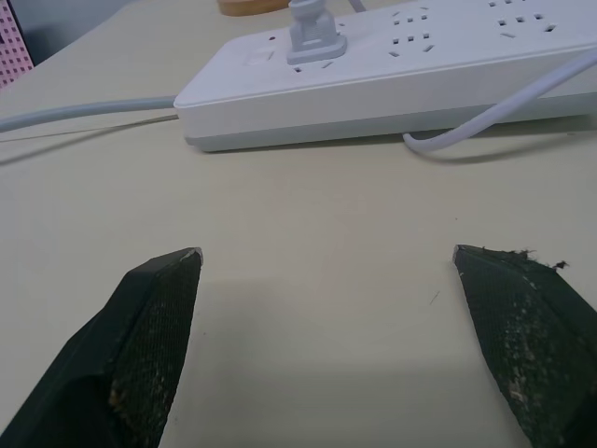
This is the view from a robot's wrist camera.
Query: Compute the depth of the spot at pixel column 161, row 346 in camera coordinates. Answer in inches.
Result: About 2.8 inches.
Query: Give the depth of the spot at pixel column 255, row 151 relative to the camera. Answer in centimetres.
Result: Roughly 18.4 centimetres.
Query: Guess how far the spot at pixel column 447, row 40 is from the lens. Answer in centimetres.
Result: Maybe 14.9 centimetres.
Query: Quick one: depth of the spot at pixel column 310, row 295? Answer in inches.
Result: The depth is 4.4 inches.
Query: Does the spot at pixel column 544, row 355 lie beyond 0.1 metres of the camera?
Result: No
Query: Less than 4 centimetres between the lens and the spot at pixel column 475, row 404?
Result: No
